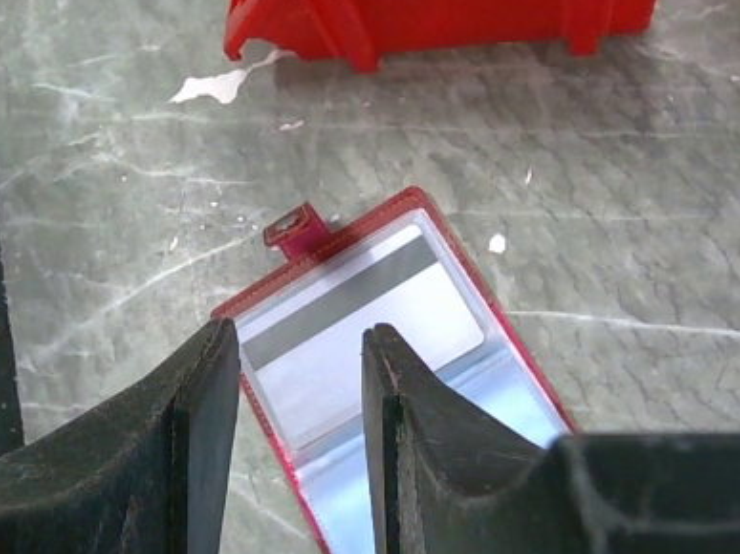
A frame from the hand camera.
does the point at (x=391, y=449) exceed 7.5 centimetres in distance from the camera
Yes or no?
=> yes
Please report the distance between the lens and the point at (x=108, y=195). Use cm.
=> 34.5 centimetres
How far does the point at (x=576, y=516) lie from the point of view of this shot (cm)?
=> 3.8 centimetres
